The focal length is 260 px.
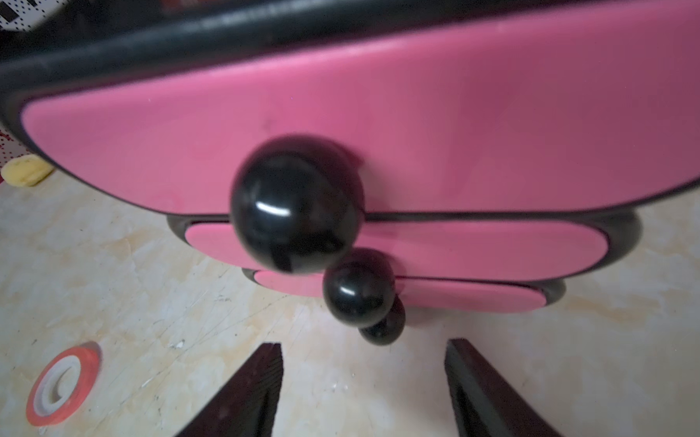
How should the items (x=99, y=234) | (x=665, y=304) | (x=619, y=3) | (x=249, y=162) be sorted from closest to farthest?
(x=619, y=3) < (x=249, y=162) < (x=665, y=304) < (x=99, y=234)

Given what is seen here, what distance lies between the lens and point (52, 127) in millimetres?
71

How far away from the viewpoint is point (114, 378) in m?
0.229

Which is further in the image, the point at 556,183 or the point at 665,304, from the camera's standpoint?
the point at 665,304

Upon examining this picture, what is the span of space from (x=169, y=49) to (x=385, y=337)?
0.487ft

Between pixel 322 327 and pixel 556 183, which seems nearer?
pixel 556 183

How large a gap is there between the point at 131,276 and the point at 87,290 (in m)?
0.051

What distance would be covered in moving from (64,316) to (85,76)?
13.38 inches

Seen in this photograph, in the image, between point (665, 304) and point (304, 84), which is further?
point (665, 304)

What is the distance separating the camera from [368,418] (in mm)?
170

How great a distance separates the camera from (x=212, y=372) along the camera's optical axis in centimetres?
21.0

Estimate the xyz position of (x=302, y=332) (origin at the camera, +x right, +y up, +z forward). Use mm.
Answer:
(-36, -83, 208)

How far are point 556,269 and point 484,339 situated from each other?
0.304 feet

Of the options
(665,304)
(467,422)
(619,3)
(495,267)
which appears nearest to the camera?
(619,3)

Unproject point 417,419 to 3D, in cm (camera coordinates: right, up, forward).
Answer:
(4.2, -11.6, 16.3)

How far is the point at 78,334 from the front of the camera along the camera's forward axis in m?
0.261

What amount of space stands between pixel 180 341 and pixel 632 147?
0.290 metres

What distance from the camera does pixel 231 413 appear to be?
0.223ft

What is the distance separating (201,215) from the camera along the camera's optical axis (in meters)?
0.111

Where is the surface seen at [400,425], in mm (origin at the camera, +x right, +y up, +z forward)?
(32, -120, 164)

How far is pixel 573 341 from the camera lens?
0.161 metres

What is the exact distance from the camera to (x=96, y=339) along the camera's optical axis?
25.3cm

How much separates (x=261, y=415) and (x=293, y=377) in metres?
0.120
